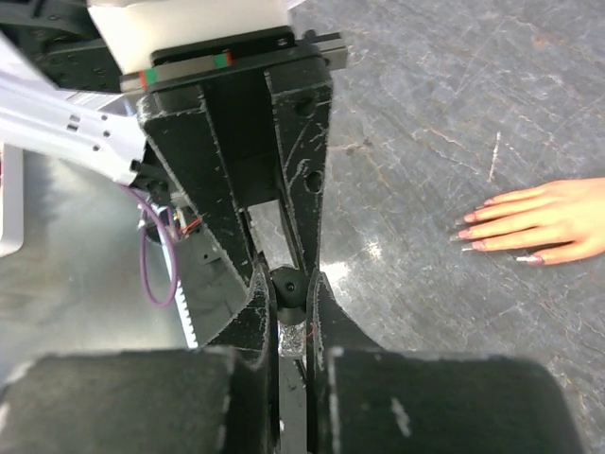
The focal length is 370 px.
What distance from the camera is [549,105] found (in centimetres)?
44.5

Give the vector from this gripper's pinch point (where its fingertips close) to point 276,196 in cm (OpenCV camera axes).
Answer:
(-1.1, -3.8, 5.0)

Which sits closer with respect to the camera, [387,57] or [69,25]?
[69,25]

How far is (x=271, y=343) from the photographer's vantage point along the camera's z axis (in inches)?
3.23

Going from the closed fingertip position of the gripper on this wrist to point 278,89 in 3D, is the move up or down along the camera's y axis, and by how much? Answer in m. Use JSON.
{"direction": "up", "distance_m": 0.066}

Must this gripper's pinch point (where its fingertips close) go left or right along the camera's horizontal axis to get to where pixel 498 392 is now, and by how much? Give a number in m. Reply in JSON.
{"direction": "right", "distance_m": 0.019}

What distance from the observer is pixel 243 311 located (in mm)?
101

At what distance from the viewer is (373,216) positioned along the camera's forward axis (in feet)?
1.523

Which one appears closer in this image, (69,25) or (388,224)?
(69,25)

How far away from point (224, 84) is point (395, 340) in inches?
14.45

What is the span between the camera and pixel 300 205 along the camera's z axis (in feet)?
0.496

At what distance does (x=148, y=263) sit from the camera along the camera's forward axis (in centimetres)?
53.0

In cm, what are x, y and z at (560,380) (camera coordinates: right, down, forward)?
(26.1, 15.4, 36.8)

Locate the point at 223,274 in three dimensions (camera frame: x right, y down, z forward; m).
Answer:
(-0.103, 0.063, 0.494)

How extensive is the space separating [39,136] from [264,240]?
269mm

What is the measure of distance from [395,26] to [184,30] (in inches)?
19.87

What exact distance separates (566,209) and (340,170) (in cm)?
25.6

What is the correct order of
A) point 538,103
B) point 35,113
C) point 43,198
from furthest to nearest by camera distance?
point 43,198 → point 538,103 → point 35,113

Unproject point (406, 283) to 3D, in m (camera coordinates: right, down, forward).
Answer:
(0.124, 0.065, 0.432)

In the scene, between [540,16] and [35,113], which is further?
[540,16]

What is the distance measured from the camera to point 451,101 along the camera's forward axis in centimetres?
47.9

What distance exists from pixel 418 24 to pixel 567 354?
459 millimetres

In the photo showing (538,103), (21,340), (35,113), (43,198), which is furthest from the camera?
(43,198)

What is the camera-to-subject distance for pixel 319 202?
0.153 metres

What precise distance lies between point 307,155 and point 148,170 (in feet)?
0.978

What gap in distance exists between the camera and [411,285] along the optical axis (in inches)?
16.91

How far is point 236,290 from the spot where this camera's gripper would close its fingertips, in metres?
0.350
